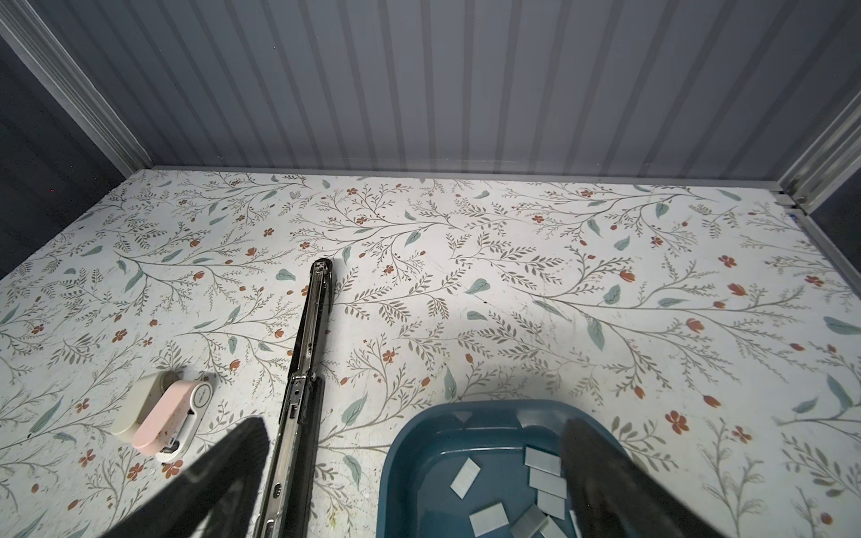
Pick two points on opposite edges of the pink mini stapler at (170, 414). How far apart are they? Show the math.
Physical size ~ 4.3 cm
Endpoints: (155, 404), (195, 431)
Apparent size = sqrt((195 - 155)**2 + (431 - 404)**2) = 48 px
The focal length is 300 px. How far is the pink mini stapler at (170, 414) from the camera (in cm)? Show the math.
Distance = focal length * physical size / apparent size = 300 * 4.3 / 48 = 26.9 cm
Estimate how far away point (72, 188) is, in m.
0.580
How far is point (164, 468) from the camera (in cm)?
27.9
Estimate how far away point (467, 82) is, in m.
0.440
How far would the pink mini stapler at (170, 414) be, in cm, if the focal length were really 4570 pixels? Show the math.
Distance = focal length * physical size / apparent size = 4570 * 4.3 / 48 = 409.4 cm
